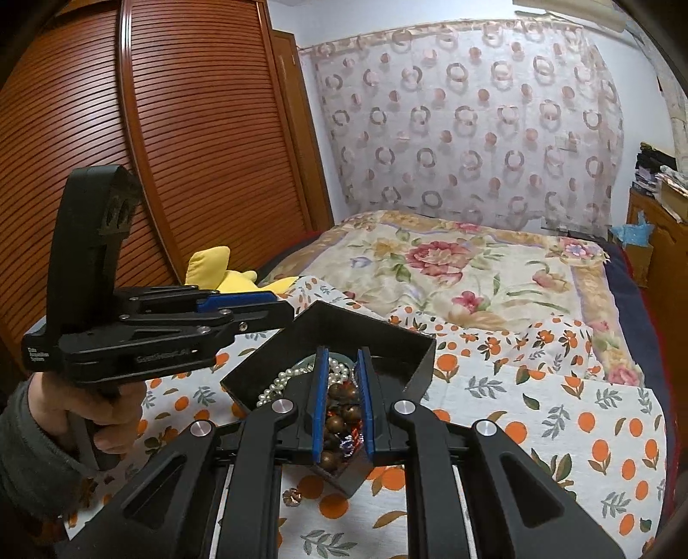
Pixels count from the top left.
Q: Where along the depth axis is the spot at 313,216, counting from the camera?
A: I'd estimate 134.9 cm.
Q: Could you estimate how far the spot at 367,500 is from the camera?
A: Close to 14.6 cm.
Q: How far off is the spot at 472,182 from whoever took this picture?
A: 160.5 cm, roughly.
